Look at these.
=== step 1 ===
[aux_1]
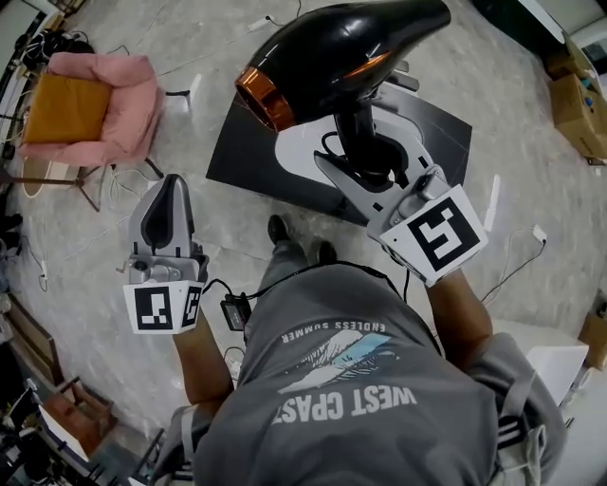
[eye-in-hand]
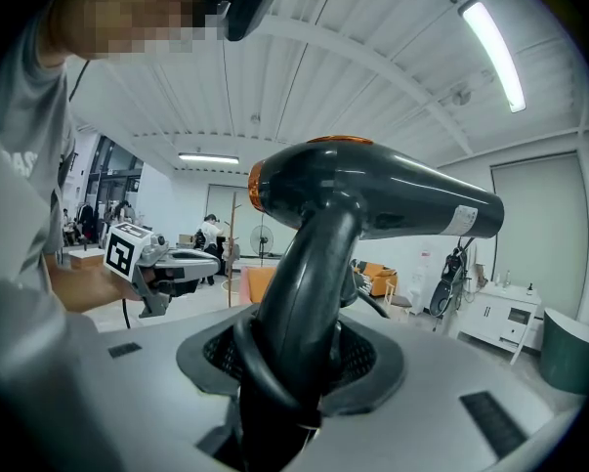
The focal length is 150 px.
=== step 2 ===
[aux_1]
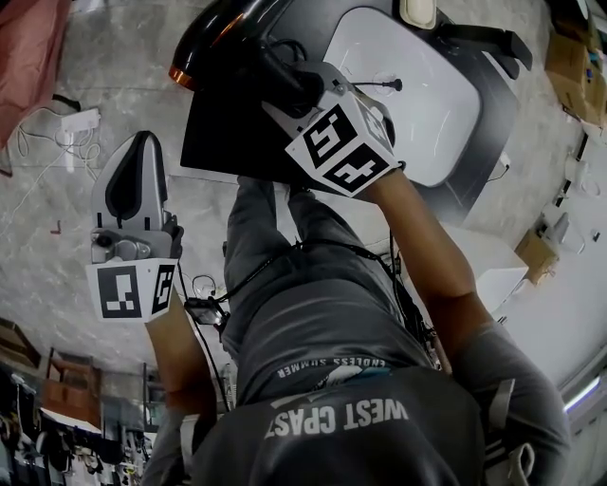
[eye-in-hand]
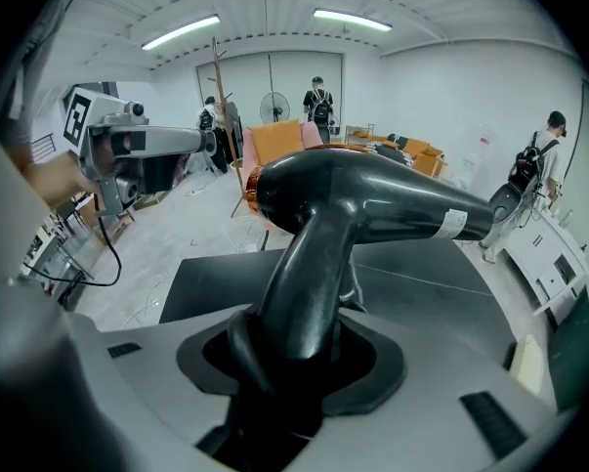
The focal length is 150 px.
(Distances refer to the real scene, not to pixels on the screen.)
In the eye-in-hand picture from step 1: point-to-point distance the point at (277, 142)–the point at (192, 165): 2.95 m
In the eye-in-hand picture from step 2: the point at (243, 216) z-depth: 1.70 m
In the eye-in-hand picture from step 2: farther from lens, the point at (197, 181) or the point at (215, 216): the point at (197, 181)
